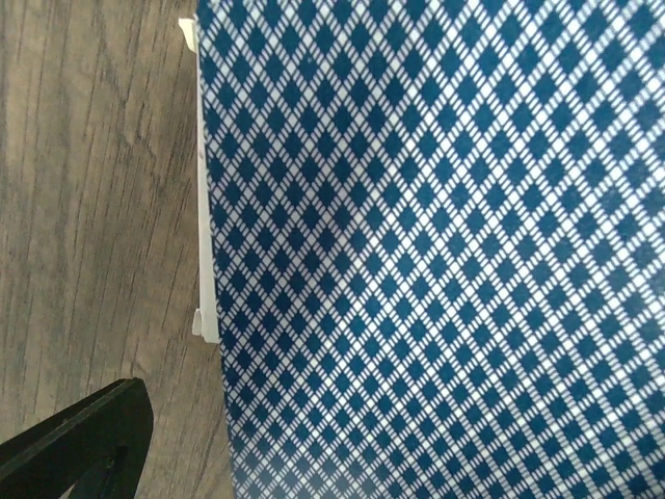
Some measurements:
What's the z-distance of the woodgrain bench at (94, 208) from the camera? Roughly is fine.
Maybe 4 inches.
What's the z-distance of the diamond-patterned deck at (416, 250) from the camera? Roughly is fine.
Maybe 2 inches.
What's the z-distance of point (177, 197) from the camera? Roughly is fine.
Maybe 4 inches.
What's the z-distance of point (86, 191) from the camera? Roughly is fine.
Maybe 4 inches.
What's the z-distance of point (45, 50) from the camera? Roughly is fine.
Maybe 4 inches.
What's the z-distance of point (381, 282) from the camera? Roughly is fine.
Maybe 2 inches.
Depth estimate for point (309, 114), please. Roughly is fine.
2 inches from the camera.
